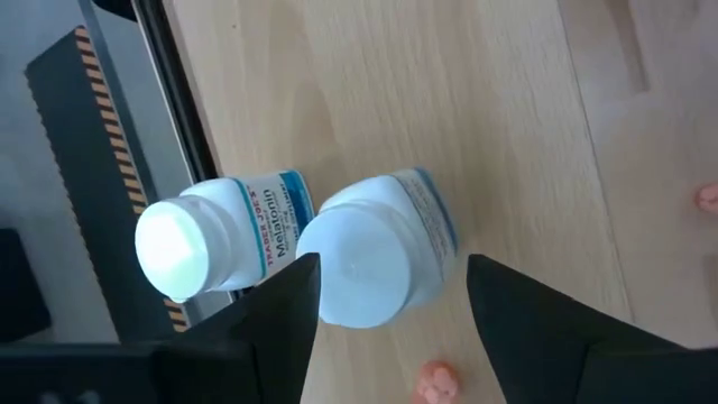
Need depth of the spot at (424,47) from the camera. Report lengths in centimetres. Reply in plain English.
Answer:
The distance between the lens and the spot at (424,47) is 17.0 cm.
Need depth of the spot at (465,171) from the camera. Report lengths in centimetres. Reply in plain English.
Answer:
The distance between the lens and the spot at (465,171) is 17.3 cm.
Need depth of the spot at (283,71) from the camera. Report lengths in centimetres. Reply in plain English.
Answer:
The distance between the lens and the spot at (283,71) is 19.9 cm.
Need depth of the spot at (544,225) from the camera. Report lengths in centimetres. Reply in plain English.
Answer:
The distance between the lens and the spot at (544,225) is 16.4 cm.
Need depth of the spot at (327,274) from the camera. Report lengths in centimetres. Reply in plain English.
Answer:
The distance between the lens and the spot at (327,274) is 11.2 cm.
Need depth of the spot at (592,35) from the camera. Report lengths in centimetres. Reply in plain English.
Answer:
The distance between the lens and the spot at (592,35) is 26.5 cm.
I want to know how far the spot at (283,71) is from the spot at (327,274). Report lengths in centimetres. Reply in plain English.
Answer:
The segment joining the spot at (283,71) and the spot at (327,274) has a length of 13.3 cm.
